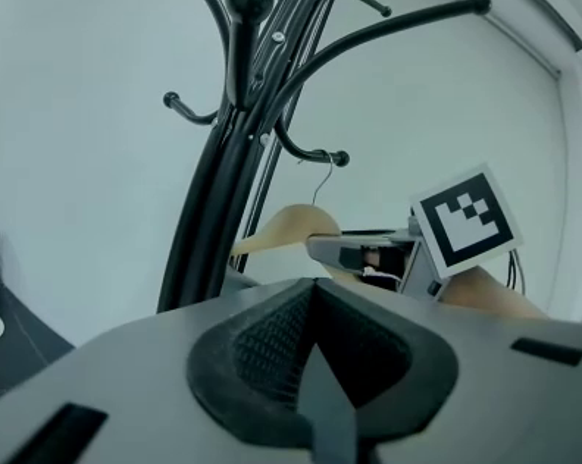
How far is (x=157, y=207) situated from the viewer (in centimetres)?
43.9

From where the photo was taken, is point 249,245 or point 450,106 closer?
point 249,245

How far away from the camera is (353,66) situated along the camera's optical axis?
585 mm

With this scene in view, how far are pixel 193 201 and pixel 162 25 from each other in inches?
23.23

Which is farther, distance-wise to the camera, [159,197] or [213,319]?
[159,197]

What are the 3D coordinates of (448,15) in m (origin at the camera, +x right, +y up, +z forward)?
(0.131, 0.173, 0.099)

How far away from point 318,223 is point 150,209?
15.01 inches

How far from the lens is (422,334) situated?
0.065 metres

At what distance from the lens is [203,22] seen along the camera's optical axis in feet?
1.255

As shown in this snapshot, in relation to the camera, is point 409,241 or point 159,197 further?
point 159,197

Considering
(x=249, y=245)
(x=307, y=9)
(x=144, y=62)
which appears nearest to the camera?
(x=307, y=9)

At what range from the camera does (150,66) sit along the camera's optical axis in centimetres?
39.7

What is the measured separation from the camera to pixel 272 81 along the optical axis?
0.168m

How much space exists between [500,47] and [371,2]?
1.146 meters

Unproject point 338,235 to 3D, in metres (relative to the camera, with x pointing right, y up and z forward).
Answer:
(0.050, -0.005, 0.231)

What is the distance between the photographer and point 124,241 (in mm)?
447

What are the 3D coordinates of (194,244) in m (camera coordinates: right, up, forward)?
(-0.081, -0.013, 0.186)

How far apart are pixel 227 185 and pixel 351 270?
0.134 meters

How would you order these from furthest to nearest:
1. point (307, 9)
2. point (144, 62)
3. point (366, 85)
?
point (366, 85), point (144, 62), point (307, 9)

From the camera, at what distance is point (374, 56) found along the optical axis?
58.2cm

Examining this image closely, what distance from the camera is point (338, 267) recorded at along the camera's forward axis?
213mm

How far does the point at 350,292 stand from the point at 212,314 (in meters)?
0.058

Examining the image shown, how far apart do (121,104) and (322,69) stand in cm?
59.6
